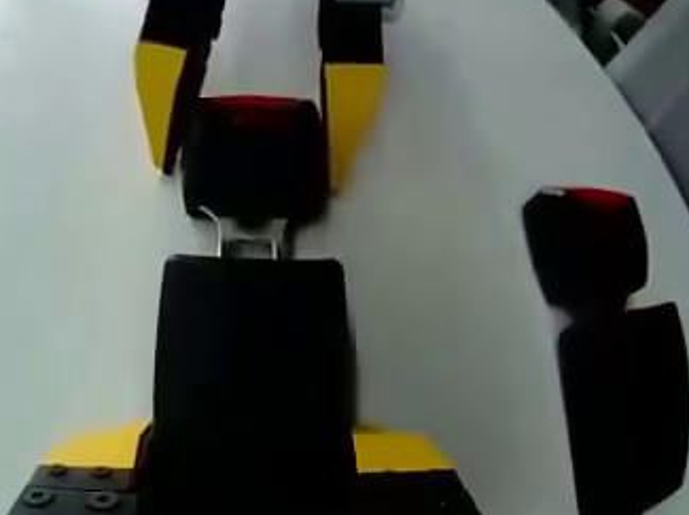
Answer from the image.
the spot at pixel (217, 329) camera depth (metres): 0.100
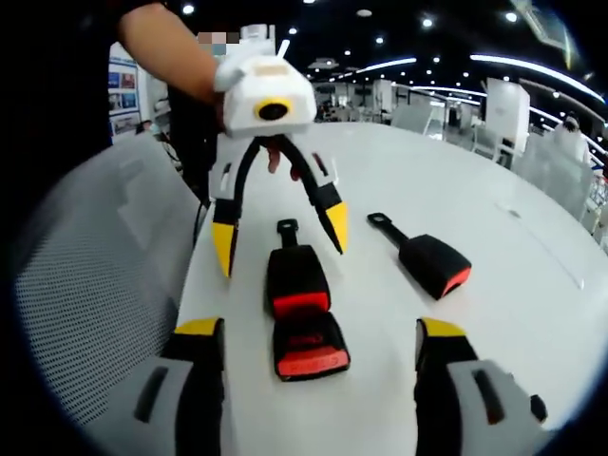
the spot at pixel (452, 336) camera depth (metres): 0.072
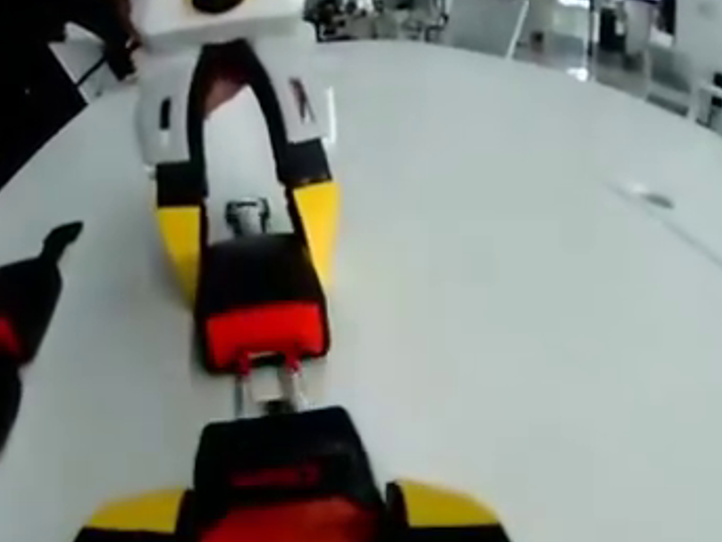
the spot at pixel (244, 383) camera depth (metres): 0.157
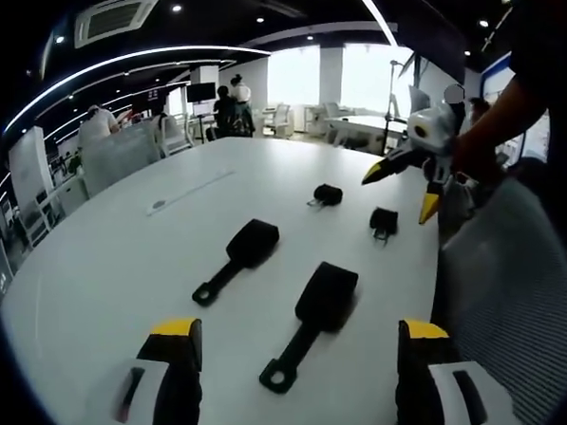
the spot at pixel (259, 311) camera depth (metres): 0.213
